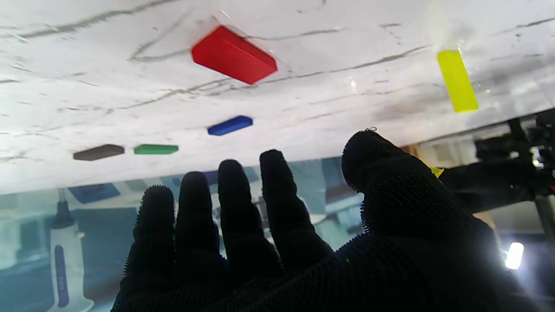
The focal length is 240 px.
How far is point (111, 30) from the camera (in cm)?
8.9
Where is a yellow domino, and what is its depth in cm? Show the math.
Position in the image: (455, 75)
Edge pixels: (446, 85), (468, 77)
Size in the image = sqrt((468 - 446)^2 + (85 - 77)^2) = 23 px
Real size ≈ 1.6 cm
Depth = focal length * real size / size in the image = 240 * 1.6 / 23 = 16.7 cm
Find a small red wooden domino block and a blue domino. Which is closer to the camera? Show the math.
Small red wooden domino block: at (224, 52), depth ≈ 10.5 cm
Blue domino: at (241, 121), depth ≈ 21.6 cm
Compare the depths: 10.5 < 21.6
Answer: small red wooden domino block
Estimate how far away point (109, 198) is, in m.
0.59
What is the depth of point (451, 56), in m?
0.16
